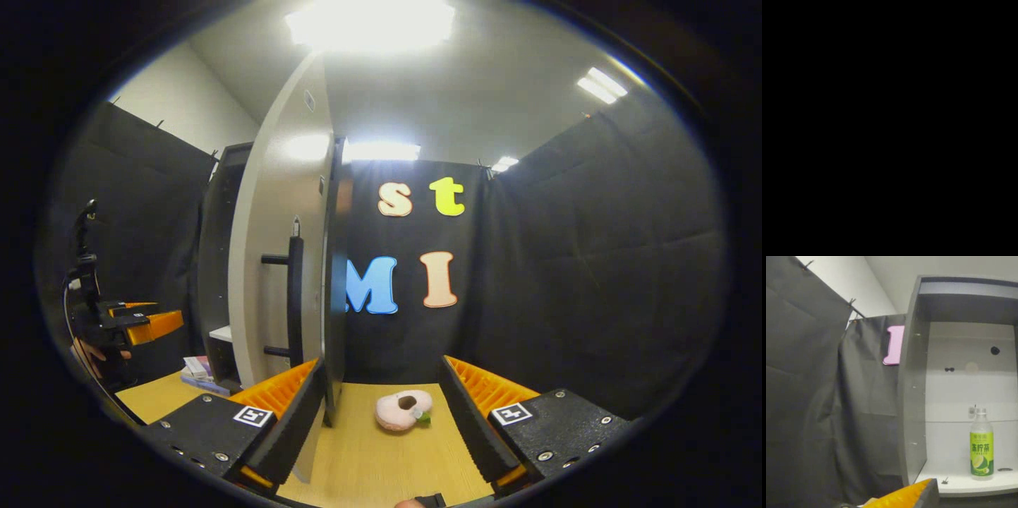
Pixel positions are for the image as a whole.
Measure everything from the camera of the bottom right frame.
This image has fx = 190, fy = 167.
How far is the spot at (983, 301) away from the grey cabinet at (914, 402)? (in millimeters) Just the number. 420
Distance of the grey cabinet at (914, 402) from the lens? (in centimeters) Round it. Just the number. 51
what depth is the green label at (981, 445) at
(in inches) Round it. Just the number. 16
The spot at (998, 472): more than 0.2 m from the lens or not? yes
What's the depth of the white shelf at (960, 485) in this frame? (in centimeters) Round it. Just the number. 36
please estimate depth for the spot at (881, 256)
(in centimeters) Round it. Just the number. 199
